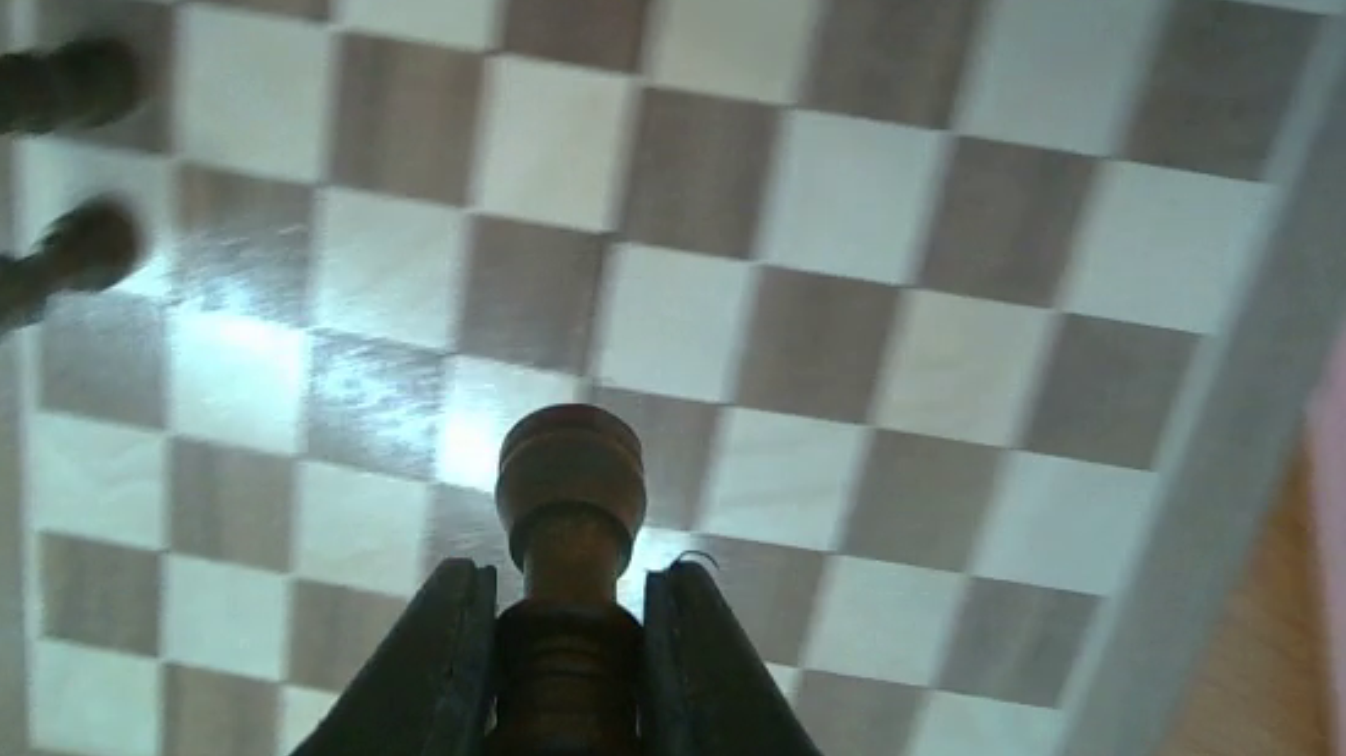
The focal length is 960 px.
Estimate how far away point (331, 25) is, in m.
0.179
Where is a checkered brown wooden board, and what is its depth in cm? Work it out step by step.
Position in the image: (794, 99)
Edges: (18, 187), (1221, 326)
Apparent span = √((1221 − 18)² + (326 − 187)²) = 1211 px
Physical span ≈ 24.1 cm
Depth = focal length × physical span / apparent span = 960 × 24.1 / 1211 = 19.1 cm
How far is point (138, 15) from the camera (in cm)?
18.1
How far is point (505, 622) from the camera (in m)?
0.084
